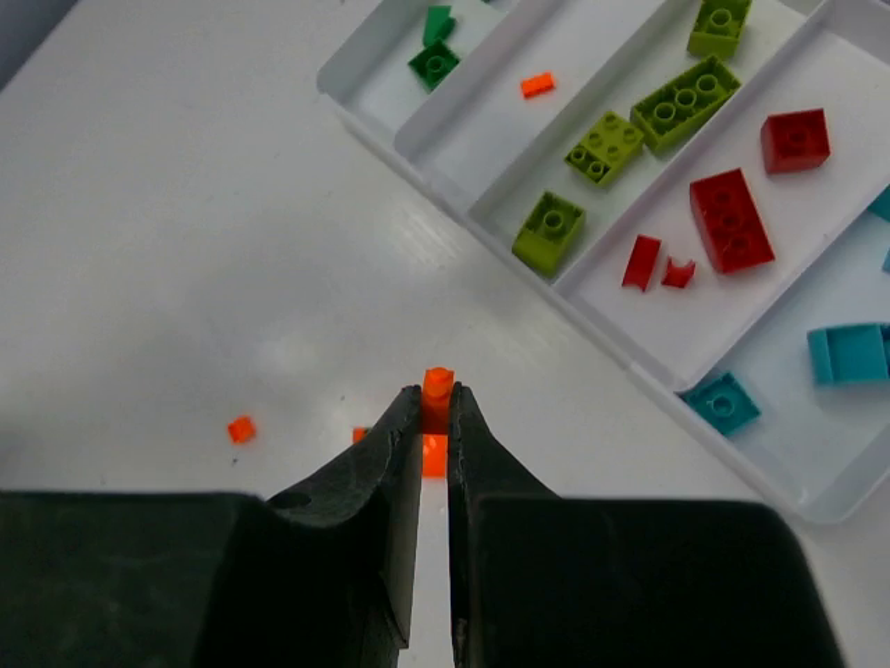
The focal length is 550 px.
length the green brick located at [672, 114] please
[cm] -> Best guess, 6.8 cm.
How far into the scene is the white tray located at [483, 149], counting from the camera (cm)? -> It's 41.2 cm away.
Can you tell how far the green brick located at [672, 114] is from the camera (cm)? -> Around 36.0 cm.
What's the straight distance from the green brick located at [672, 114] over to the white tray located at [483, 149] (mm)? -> Just about 134 mm.
